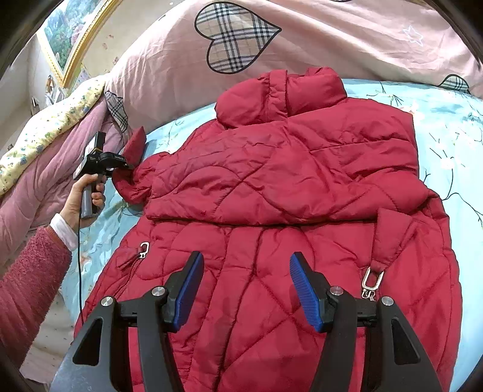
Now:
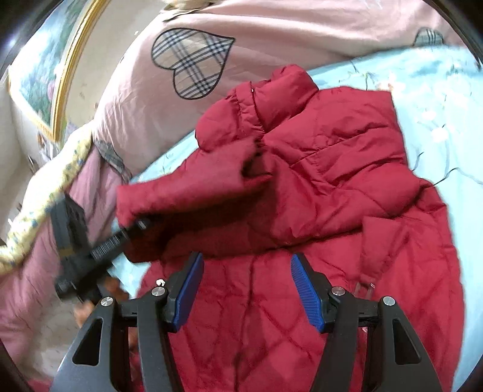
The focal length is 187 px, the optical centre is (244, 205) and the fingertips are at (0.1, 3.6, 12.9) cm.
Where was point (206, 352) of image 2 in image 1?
[189, 329]
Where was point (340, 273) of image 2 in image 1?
[352, 256]
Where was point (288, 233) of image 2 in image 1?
[302, 211]
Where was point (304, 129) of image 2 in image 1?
[333, 121]
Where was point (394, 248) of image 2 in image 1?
[404, 240]
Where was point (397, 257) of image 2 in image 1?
[404, 249]
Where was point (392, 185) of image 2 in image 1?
[406, 188]
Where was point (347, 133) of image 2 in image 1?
[372, 137]
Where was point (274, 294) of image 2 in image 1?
[280, 271]
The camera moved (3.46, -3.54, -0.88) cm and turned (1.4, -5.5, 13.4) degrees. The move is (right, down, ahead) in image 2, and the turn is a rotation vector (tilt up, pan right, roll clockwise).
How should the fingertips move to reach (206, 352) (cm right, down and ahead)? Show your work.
In image 1: (189, 329)
Lens distortion: too large to triangulate
Estimated depth ≈ 17.6 cm
Right of the camera ≈ -4.8 cm
Down from the camera ≈ 18.5 cm
Offset = (right, down, depth) - fingertips = (-4.8, 18.5, 17.6) - (0.1, 3.6, 12.9) = (-4.9, 14.9, 4.7) cm
Between the fingers? no
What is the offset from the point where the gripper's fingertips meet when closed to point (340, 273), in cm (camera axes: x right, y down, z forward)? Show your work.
In image 1: (352, 256)
Lens distortion: too large to triangulate
Estimated depth ≈ 14.3 cm
Right of the camera ≈ 8.6 cm
Down from the camera ≈ 6.0 cm
Offset = (right, down, depth) - fingertips = (8.6, 6.0, 14.3) - (0.1, 3.6, 12.9) = (8.5, 2.4, 1.4) cm
Between the fingers? no
